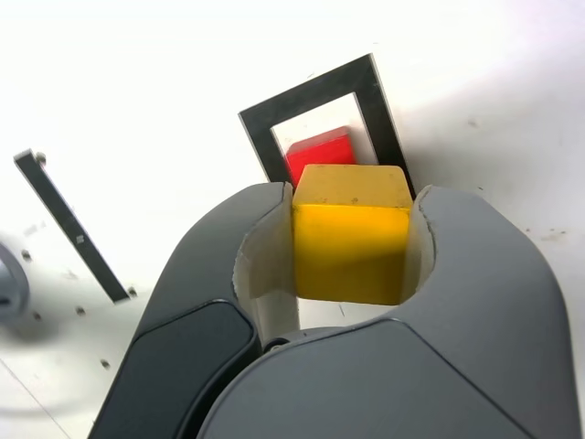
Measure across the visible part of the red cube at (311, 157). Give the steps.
Actual span: about 4.3 cm
Opposite edges: (287, 167), (352, 142)
Apparent span = sqrt((352 - 287)^2 + (167 - 142)^2) = 70 px
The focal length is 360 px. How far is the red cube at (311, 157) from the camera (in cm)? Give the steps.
Depth = focal length * actual span / apparent span = 360 * 4.3 / 70 = 22.1 cm
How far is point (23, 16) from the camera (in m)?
0.246
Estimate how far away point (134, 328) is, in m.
0.344
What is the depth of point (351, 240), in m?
0.115
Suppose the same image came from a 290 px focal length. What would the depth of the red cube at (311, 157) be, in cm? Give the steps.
Depth = focal length * actual span / apparent span = 290 * 4.3 / 70 = 17.8 cm
